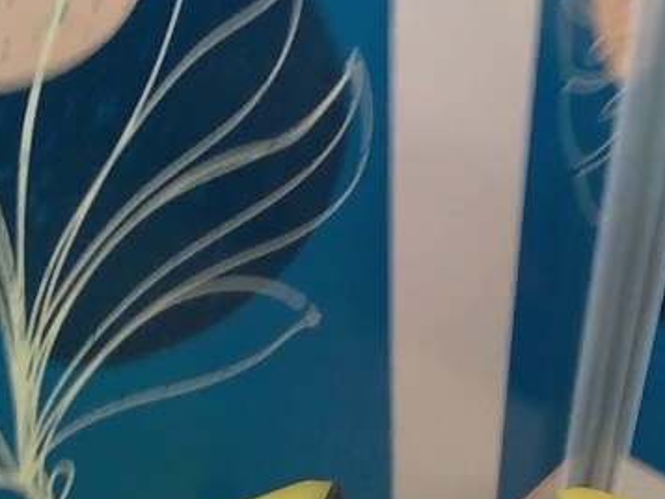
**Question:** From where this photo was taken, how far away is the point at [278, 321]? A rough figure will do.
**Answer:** approximately 324 millimeters

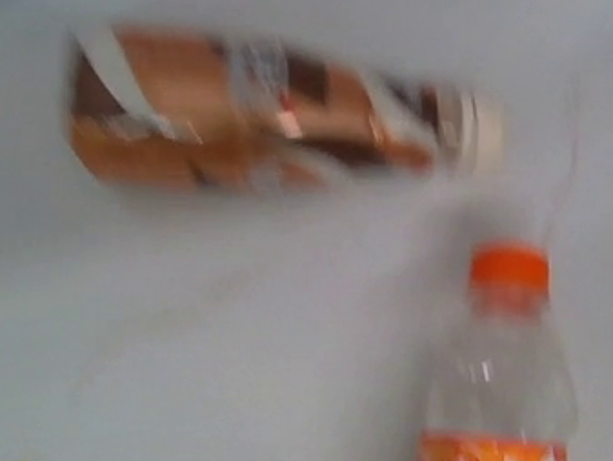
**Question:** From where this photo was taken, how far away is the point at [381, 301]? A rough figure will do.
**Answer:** approximately 293 millimeters

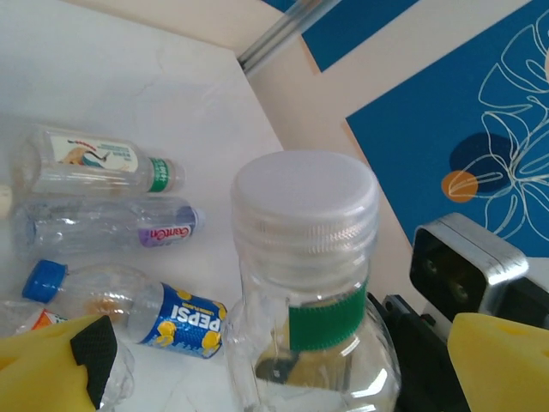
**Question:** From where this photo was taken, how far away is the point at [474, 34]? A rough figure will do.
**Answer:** approximately 581 millimeters

